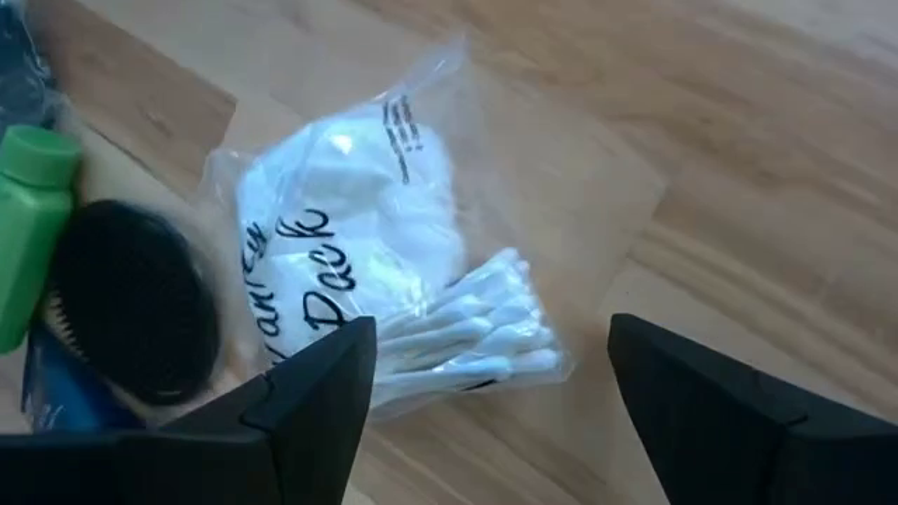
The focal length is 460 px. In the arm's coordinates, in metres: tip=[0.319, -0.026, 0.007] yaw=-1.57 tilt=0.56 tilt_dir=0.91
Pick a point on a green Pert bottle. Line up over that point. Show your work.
Green Pert bottle: pixel (38, 155)
Going straight down, the gripper lands at: (502, 330)
Gap right in the image ≈ -0.186 m
Gap up in the image ≈ 0.054 m
Image right, in the arm's axes = (cos(yaw), sin(yaw)) = (cos(-1.57), sin(-1.57)) = (0.001, -1.000)
Image up, in the arm's axes = (-sin(yaw), cos(yaw)) = (1.000, 0.001)
Move = gap right * image right + gap up * image up = -0.186 * (0.001, -1.000) + 0.054 * (1.000, 0.001) = (0.054, 0.186) m
New position = tip + move = (0.319, -0.026) + (0.054, 0.186) = (0.373, 0.160) m
Distance to move = sqrt(0.054^2 + 0.186^2) = 0.194 m
Lined up before moving (within 0.02 m)? 0.194 >= 0.02, so no
